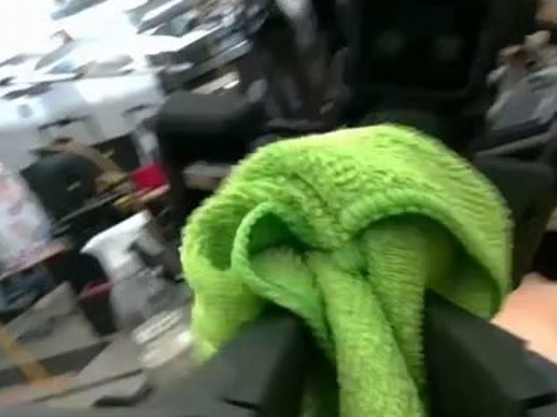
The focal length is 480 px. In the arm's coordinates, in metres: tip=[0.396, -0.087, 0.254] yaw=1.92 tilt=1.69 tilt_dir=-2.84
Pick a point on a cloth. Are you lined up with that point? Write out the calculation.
Cloth: at (352, 220)
Spot straight below the gripper: below the picture
Error right in the picture: about 0.006 m
Error up in the picture: about -0.017 m (measured in the arm's xy plane; from this camera angle, the point appears above the landing spot)
Picture right, in the arm's axes = (cos(yaw), sin(yaw)) = (cos(1.92), sin(1.92)) = (-0.342, 0.940)
Picture up, in the arm's axes = (-sin(yaw), cos(yaw)) = (-0.940, -0.342)
Move = error right * picture right + error up * picture up = 0.006 * (-0.342, 0.940) + (-0.017) * (-0.940, -0.342) = (0.014, 0.011) m
Target = tip + move = (0.396, -0.087) + (0.014, 0.011) = (0.410, -0.076) m
Distance to move = sqrt(0.014^2 + 0.011^2) = 0.018 m
Lined up (within 0.02 m)? 0.018 < 0.02, so yes
